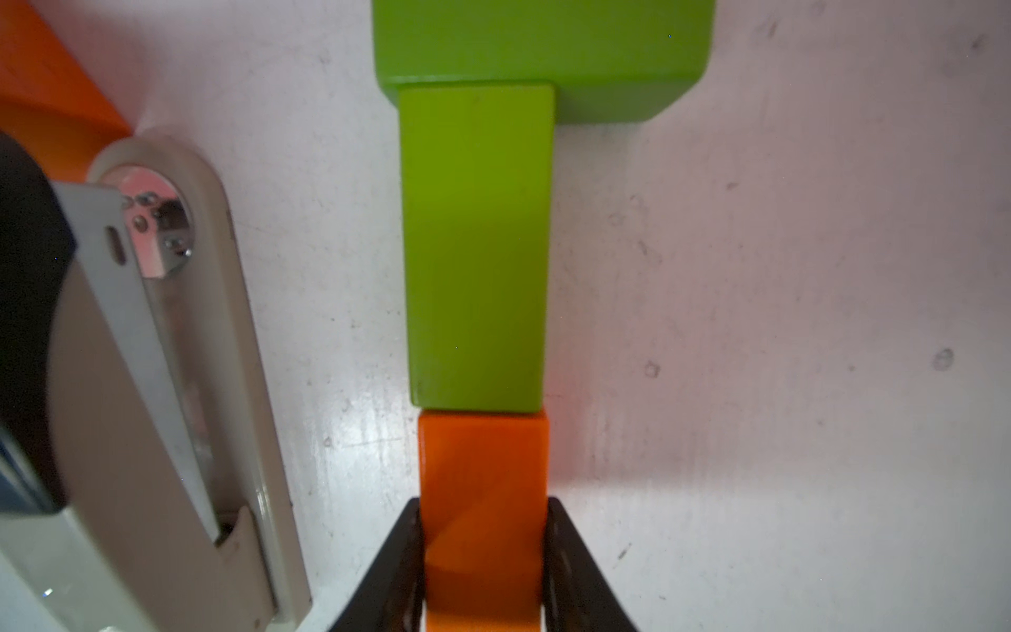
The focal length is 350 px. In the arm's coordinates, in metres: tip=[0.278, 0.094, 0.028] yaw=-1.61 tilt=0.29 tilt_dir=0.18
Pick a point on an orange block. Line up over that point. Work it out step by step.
Orange block: at (484, 454)
Spot straight below the gripper: (492, 517)
Gap right in the image ≈ -0.001 m
Gap up in the image ≈ 0.023 m
Image right, in the arm's axes = (cos(yaw), sin(yaw)) = (cos(-1.61), sin(-1.61)) = (-0.039, -0.999)
Image up, in the arm's axes = (-sin(yaw), cos(yaw)) = (0.999, -0.039)
Move = gap right × image right + gap up × image up = -0.001 × (-0.039, -0.999) + 0.023 × (0.999, -0.039) = (0.023, 0.000) m
Goal = tip + move = (0.278, 0.094) + (0.023, 0.000) = (0.301, 0.094) m
Distance to move = √(0.023² + 0.000²) = 0.023 m
Lined up before moving (within 0.02 m)? 0.023 ≥ 0.02, so no
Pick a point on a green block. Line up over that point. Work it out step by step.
Green block: at (475, 246)
Spot straight below the gripper: (492, 517)
Gap right in the image ≈ -0.004 m
Gap up in the image ≈ 0.067 m
Image right, in the arm's axes = (cos(yaw), sin(yaw)) = (cos(-1.61), sin(-1.61)) = (-0.039, -0.999)
Image up, in the arm's axes = (-sin(yaw), cos(yaw)) = (0.999, -0.039)
Move = gap right × image right + gap up × image up = -0.004 × (-0.039, -0.999) + 0.067 × (0.999, -0.039) = (0.067, 0.001) m
Goal = tip + move = (0.278, 0.094) + (0.067, 0.001) = (0.345, 0.095) m
Distance to move = √(0.067² + 0.001²) = 0.067 m
Lined up before moving (within 0.02 m)? 0.067 ≥ 0.02, so no
